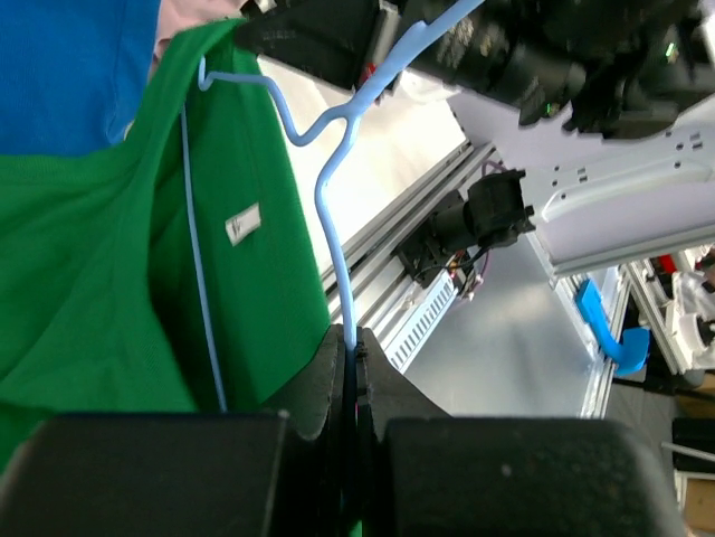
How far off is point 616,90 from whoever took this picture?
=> 25.5 cm
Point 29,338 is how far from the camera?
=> 26.2 cm
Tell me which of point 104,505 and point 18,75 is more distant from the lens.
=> point 18,75
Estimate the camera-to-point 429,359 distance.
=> 57.0 cm
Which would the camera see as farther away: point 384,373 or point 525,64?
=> point 525,64
